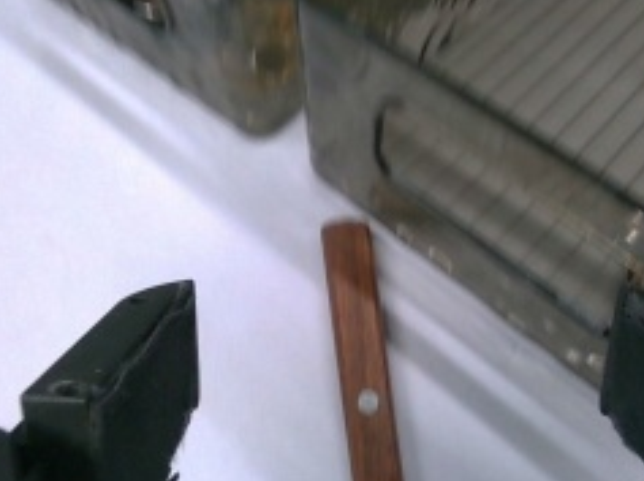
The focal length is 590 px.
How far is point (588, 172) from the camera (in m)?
0.115
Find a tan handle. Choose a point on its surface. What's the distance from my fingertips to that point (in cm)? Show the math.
Where the fingertips would meet: pixel (388, 308), depth: about 11.2 cm
Tan handle: pixel (349, 251), depth: about 18.6 cm
Ahead = object depth - fingertip depth = 18.6 - 11.2 = 7.4 cm
Right of the fingertips: about -0.7 cm
Down from the fingertips: about -1.4 cm
Distance = sqrt(ahead^2 + right^2 + down^2) = sqrt(7.4^2 + (-0.7)^2 + (-1.4)^2) = 7.6 cm
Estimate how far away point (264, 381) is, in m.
0.176
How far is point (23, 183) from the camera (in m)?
0.216
